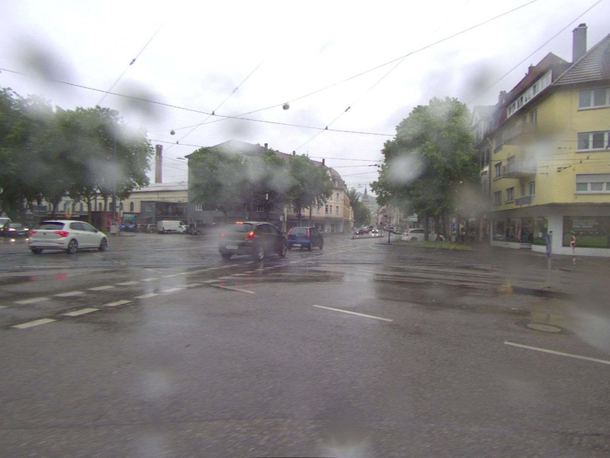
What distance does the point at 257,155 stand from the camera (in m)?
65.2

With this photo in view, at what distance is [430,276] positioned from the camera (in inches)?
438

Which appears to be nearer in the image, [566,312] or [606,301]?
[566,312]

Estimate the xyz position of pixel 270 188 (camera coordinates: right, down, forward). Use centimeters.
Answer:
(-602, -671, 6538)

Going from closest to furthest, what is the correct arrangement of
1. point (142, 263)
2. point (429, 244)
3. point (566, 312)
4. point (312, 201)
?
point (566, 312)
point (142, 263)
point (429, 244)
point (312, 201)

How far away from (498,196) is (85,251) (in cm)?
3605

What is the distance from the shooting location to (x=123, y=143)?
5463cm

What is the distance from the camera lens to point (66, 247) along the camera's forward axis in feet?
51.7

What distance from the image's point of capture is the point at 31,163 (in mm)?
56564

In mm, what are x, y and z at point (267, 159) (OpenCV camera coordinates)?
(-6531, -11292, 63835)

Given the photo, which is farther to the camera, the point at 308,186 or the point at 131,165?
the point at 308,186

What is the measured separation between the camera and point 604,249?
25799mm

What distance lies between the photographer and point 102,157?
180 ft

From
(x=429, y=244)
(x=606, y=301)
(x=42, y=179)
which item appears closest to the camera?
(x=606, y=301)

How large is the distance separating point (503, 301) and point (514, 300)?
0.54 metres

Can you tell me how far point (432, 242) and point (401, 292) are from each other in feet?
92.9

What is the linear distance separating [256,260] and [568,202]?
22.5m

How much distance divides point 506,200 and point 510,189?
3.37 ft

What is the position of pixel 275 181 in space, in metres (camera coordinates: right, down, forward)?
(-5.03, -7.61, 63.11)

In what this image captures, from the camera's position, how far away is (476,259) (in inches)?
720

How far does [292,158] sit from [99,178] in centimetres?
3355

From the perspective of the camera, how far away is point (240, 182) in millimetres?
59707
